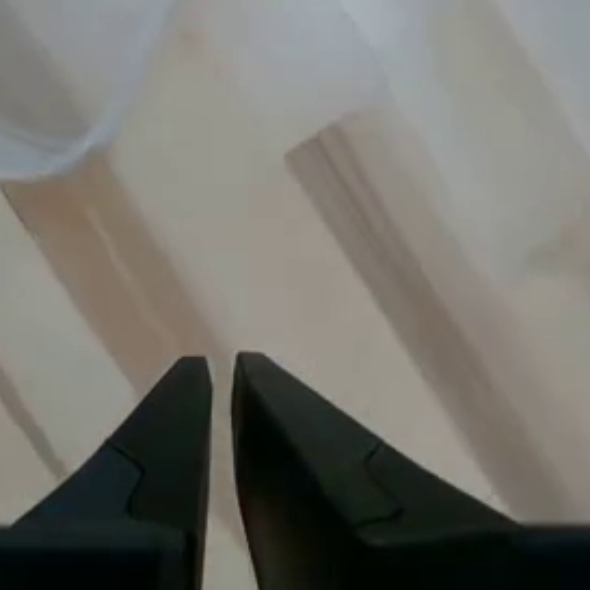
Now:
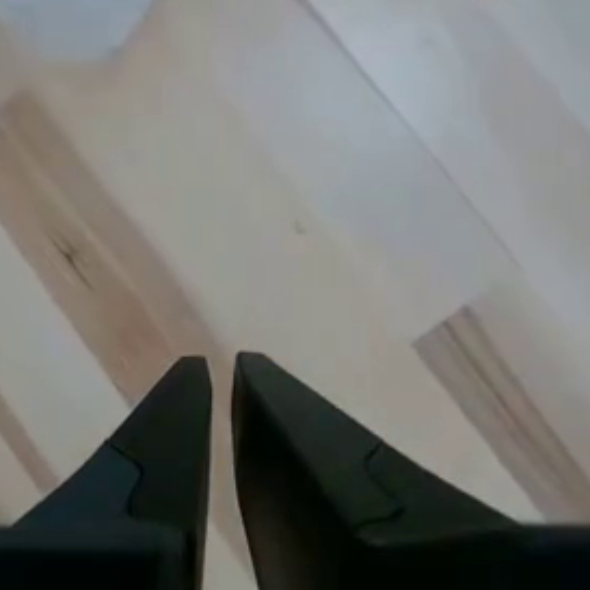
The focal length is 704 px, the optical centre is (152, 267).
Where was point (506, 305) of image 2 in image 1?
[374, 127]
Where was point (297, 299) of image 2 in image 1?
[179, 111]
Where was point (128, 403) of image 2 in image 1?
[13, 205]
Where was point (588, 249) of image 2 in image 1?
[453, 77]
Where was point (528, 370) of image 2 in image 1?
[387, 189]
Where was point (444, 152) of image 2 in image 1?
out of view
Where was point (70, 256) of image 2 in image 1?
out of view
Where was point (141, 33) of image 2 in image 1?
out of view
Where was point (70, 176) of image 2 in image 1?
out of view
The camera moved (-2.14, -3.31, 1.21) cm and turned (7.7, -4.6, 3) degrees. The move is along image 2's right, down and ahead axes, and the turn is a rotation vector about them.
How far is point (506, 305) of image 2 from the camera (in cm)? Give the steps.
Match in image 1: (374, 127)
Lens distortion: small
Corrected for the turn = (374, 127) rotated by (-7.7, 4.6, -3) degrees = (428, 208)
Parallax in y = 208 − 305 = -97 px
Pixels from centre = 208 − 267 = -59 px
Depth = (focal length × move down − pixels from centre × move ahead) ÷ parallax = (704 × (-3.31) − (-59) × 1.21) ÷ (-97) = (-2330.24 − (-71.39)) ÷ (-97) = -2258.85 ÷ (-97) = 23.3 cm
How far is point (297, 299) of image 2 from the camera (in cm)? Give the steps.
Match in image 1: (179, 111)
Lens distortion: small
Corrected for the turn = (179, 111) rotated by (-7.7, 4.6, -3) degrees = (229, 205)
Parallax in y = 205 − 299 = -94 px
Pixels from centre = 205 − 267 = -62 px
Depth = (focal length × move down − pixels from centre × move ahead) ÷ parallax = (704 × (-3.31) − (-62) × 1.21) ÷ (-94) = (-2330.24 − (-75.02)) ÷ (-94) = -2255.22 ÷ (-94) = 24.0 cm
